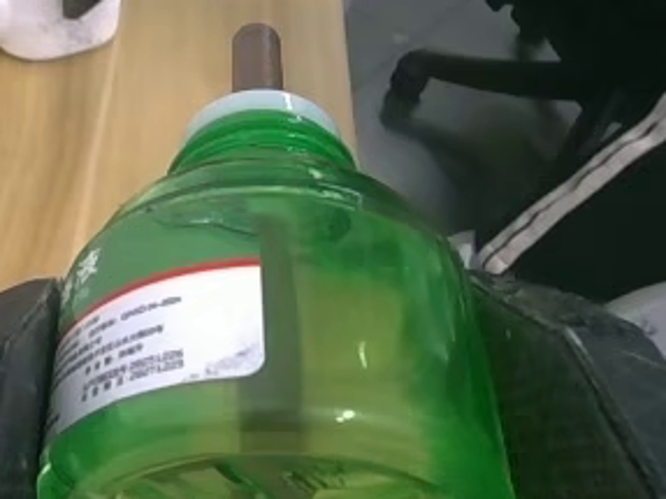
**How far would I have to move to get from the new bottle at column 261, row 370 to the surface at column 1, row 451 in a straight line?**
2.0cm

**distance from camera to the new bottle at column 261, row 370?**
7.0cm

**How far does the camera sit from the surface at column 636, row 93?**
94.7cm

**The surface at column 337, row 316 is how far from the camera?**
7.5cm

